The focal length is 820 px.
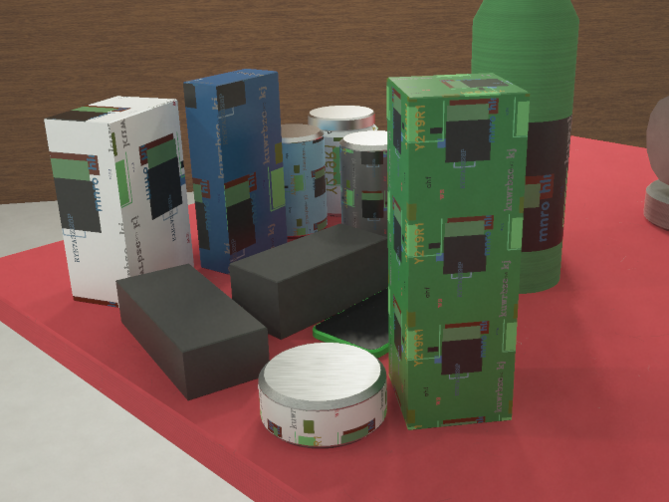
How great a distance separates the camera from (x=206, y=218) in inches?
30.67

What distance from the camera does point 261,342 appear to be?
0.592m

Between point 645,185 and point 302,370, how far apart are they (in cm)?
64.9

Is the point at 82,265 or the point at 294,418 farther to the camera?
the point at 82,265

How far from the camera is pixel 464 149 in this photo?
467 millimetres

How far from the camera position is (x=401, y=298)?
20.48 inches

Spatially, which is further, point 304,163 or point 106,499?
point 106,499

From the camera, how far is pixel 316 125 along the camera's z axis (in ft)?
2.979

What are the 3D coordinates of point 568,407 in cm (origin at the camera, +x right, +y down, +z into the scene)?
(15.9, 10.7, 55.0)

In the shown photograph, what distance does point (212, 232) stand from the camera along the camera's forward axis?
0.780 meters

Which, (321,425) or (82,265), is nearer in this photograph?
(321,425)

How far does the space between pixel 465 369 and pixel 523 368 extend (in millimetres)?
101

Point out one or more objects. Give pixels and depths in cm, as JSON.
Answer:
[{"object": "box", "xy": [119, 192], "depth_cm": 68.1}]

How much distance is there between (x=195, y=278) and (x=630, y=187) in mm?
595

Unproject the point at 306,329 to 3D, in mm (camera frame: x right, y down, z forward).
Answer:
(-23, 64, 674)

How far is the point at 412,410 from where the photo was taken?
0.526 m

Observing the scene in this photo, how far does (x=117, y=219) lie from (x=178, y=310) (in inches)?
4.58

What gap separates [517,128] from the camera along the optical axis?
1.529ft
